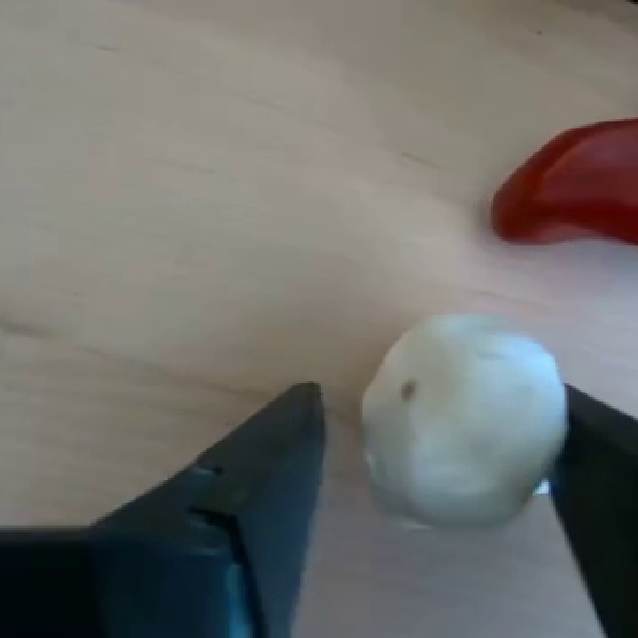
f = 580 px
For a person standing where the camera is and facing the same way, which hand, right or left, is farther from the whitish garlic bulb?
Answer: left
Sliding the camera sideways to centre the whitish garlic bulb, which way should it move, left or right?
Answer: right
